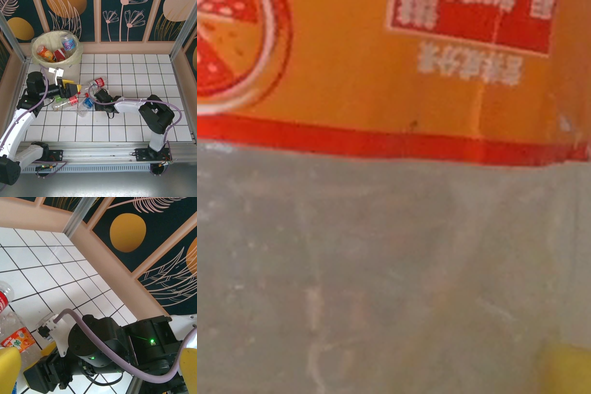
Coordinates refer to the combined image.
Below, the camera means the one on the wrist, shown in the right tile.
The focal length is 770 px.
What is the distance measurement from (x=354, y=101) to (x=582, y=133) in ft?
0.099

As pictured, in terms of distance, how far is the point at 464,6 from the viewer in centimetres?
6.2

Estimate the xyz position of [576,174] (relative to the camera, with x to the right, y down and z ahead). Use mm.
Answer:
(24, -3, 105)

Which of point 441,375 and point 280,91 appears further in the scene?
point 441,375

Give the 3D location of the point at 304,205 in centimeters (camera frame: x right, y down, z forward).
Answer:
(-0.8, 0.1, 6.6)

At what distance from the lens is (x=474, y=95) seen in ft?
0.213

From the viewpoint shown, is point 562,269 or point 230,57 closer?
point 230,57

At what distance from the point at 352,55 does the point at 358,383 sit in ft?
0.104

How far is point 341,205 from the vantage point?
6.7 cm

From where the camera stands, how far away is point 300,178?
2.54 inches

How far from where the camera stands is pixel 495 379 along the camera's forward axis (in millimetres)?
87

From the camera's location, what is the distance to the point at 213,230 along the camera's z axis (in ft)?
0.213

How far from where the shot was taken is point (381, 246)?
0.070 m

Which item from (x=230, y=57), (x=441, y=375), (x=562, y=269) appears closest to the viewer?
(x=230, y=57)

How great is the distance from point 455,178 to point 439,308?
0.014 m

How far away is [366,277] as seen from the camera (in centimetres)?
7.0

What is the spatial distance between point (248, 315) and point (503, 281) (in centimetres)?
2.9

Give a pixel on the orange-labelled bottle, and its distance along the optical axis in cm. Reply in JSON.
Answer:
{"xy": [313, 26], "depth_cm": 5.7}
